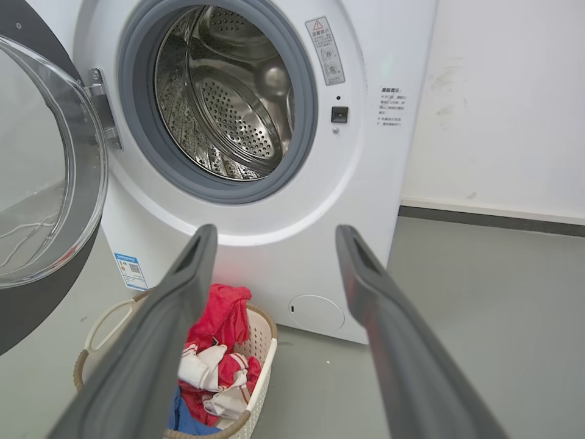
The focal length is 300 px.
From this vantage point, how far off is the spot at pixel 415,216 in m?

roughly 1.110 m

How far does the spot at pixel 439,327 lie from the point of view of this shot in m?

roughly 0.705 m

How far off is the spot at pixel 547,353 from whoever took this picture in m?

roughly 0.652 m

From this vantage point, how far off is the spot at pixel 226,245 in m?

roughly 0.579 m

Ranking the spot at pixel 584,132 and the spot at pixel 172,159 by distance from the camera, which comes out farther?

the spot at pixel 584,132

Estimate the camera's range to the spot at pixel 412,97. [m]

roughly 0.374 m

